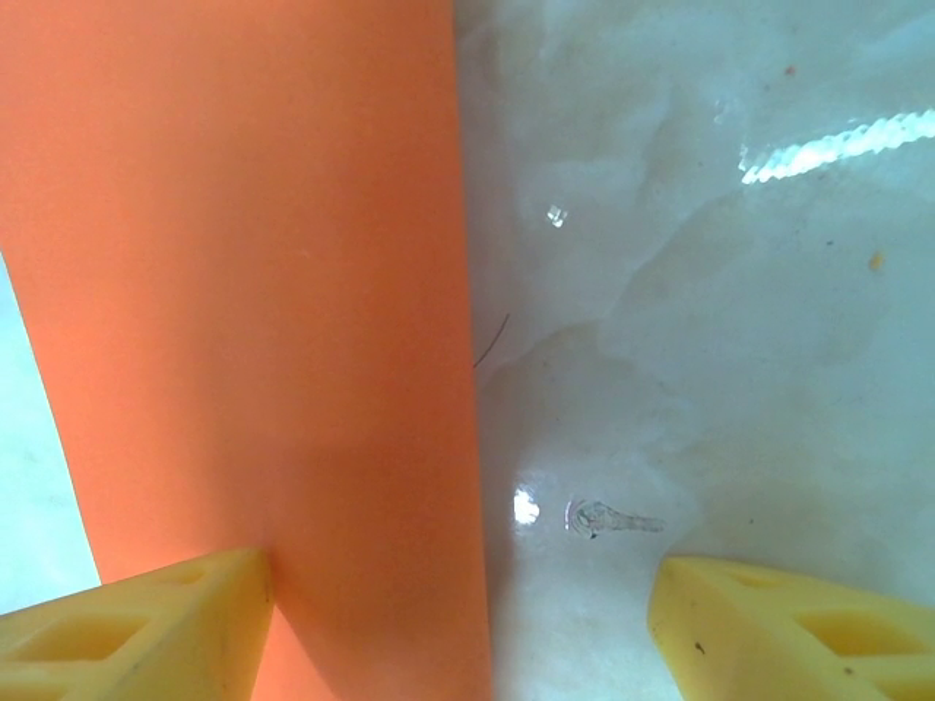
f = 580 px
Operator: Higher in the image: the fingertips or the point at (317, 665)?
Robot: the fingertips
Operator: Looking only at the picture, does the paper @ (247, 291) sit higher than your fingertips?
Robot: yes
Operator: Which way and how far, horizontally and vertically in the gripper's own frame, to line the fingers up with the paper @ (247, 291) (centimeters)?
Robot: 3.2 cm to the left and 4.5 cm up
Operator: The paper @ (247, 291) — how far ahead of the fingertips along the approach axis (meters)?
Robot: 0.009 m
